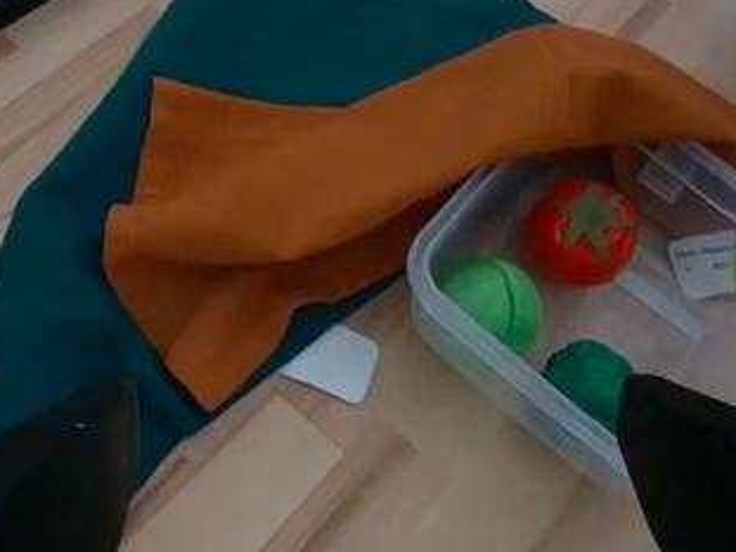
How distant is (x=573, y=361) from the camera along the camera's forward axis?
364 mm

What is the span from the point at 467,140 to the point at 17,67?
0.247 metres

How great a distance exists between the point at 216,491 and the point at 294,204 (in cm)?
13.5

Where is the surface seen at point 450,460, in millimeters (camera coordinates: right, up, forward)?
(39, -88, 369)

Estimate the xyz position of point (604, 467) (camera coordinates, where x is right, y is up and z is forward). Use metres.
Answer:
(0.098, -0.080, 0.327)

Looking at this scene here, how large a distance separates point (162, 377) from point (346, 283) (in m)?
0.103

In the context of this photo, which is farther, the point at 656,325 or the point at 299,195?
the point at 656,325

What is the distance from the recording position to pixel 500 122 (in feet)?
1.190

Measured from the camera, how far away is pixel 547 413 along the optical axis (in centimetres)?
32.6

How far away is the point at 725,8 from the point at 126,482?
582 millimetres

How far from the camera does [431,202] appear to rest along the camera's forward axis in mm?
390

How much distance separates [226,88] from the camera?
418 mm

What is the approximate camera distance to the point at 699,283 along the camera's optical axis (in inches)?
17.41

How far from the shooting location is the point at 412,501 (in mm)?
356

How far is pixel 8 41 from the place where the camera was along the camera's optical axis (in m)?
0.412

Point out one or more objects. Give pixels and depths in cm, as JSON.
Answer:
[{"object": "small white card", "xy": [332, 363], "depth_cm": 37.3}, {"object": "orange cloth", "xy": [332, 183], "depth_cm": 36.6}, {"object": "red tomato", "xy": [585, 228], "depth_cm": 38.4}]

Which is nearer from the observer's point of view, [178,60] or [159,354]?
[159,354]

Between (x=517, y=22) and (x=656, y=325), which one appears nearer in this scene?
(x=656, y=325)
